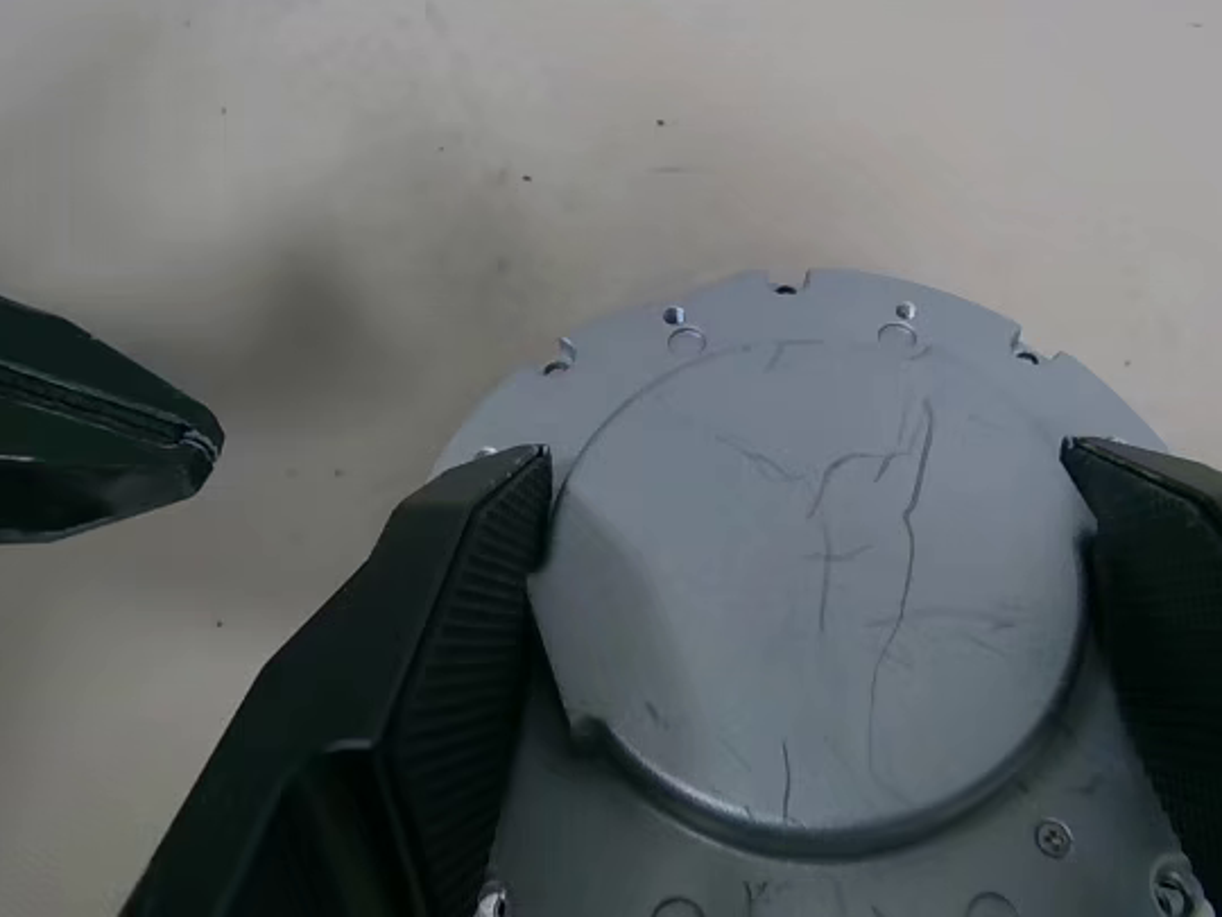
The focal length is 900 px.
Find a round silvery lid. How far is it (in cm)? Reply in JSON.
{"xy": [809, 587], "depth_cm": 8.7}
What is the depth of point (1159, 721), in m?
0.077
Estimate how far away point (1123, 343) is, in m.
0.144
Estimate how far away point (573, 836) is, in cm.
7.7
